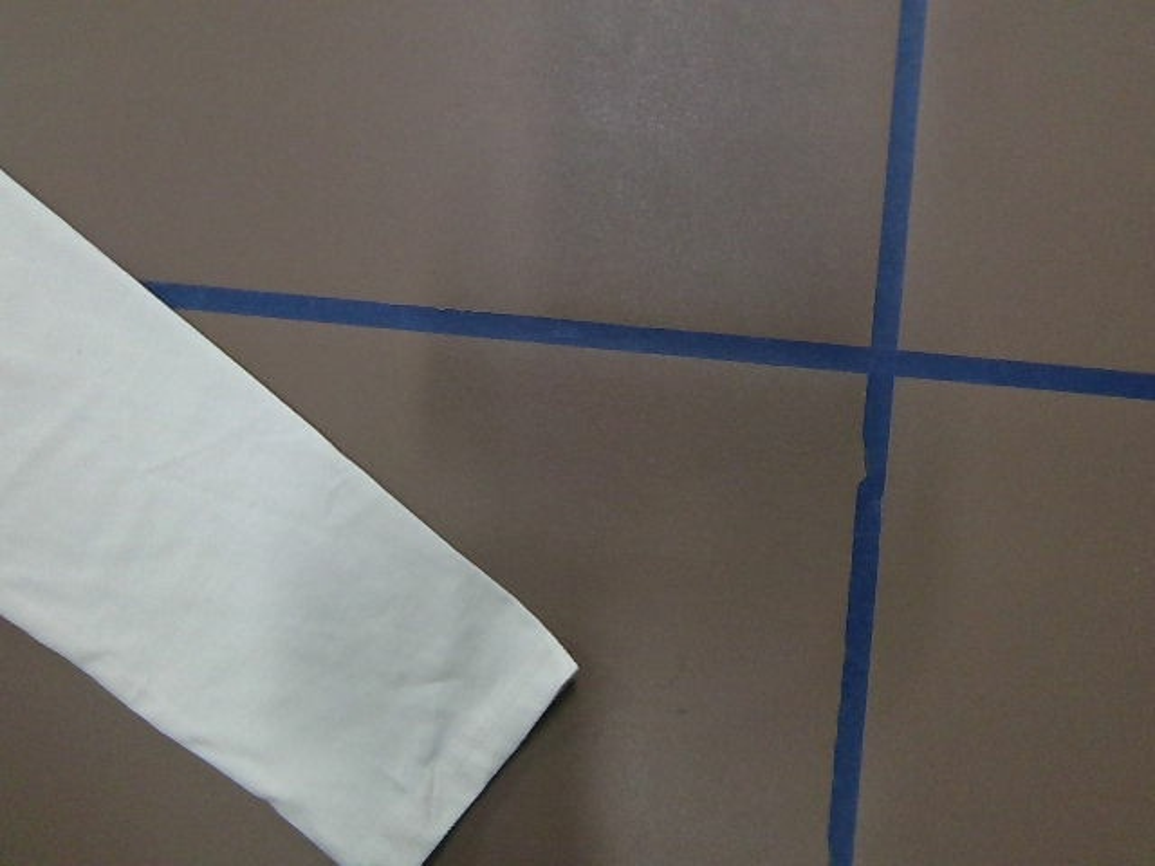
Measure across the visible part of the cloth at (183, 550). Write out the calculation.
True size ≈ 12.7 cm
Edges: (87, 669), (295, 415)
Size in pixels = √((295 − 87)² + (669 − 415)²) = 328 px
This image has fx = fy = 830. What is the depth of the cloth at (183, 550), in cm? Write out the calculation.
Depth = focal length × true size ÷ size in pixels = 830 × 12.7 ÷ 328 = 32.1 cm
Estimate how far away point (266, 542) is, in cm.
32.3
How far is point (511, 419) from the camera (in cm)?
32.3
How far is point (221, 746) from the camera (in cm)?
31.8
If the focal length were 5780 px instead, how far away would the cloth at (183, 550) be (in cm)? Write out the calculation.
Depth = focal length × true size ÷ size in pixels = 5780 × 12.7 ÷ 328 = 223.8 cm
